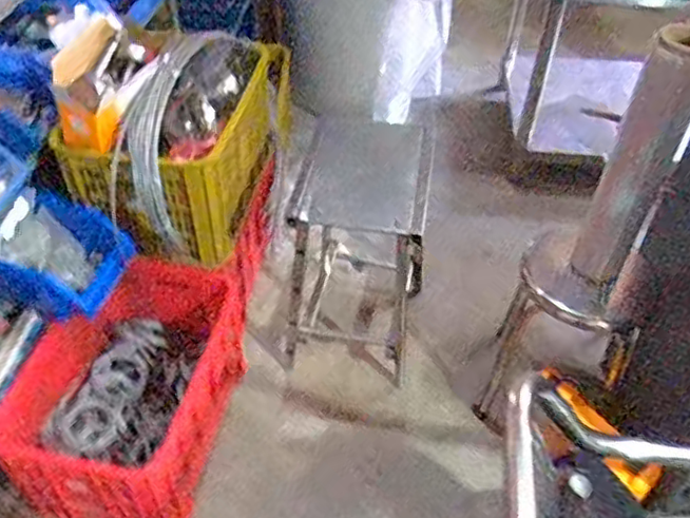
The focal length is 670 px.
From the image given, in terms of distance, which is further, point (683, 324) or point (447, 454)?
point (447, 454)

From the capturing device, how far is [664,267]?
140.2 centimetres

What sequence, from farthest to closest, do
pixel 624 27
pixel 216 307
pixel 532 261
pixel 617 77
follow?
1. pixel 617 77
2. pixel 624 27
3. pixel 216 307
4. pixel 532 261

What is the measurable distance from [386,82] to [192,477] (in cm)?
192.5

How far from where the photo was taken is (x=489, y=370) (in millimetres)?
1941

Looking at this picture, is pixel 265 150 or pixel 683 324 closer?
pixel 683 324

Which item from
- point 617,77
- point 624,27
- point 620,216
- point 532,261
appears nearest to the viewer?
point 620,216

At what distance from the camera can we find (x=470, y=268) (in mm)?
1953

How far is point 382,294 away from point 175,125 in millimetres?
767

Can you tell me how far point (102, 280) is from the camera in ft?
5.262

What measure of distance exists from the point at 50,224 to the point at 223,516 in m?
0.763

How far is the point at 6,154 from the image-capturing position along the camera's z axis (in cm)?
147.2

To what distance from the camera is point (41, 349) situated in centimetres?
161.4

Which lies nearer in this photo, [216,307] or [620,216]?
[620,216]

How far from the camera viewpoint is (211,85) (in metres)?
1.664

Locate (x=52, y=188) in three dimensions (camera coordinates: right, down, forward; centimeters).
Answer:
(-66.7, -16.1, 153.5)

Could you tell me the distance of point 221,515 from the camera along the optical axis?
1467mm

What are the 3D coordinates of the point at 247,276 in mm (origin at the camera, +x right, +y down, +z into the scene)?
(-270, 50, 1862)

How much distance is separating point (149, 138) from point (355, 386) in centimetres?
85.2

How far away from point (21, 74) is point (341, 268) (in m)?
0.995

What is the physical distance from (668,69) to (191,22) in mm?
1761

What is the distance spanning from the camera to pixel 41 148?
4.912 ft

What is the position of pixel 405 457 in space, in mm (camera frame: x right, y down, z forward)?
(150, 490, 1653)
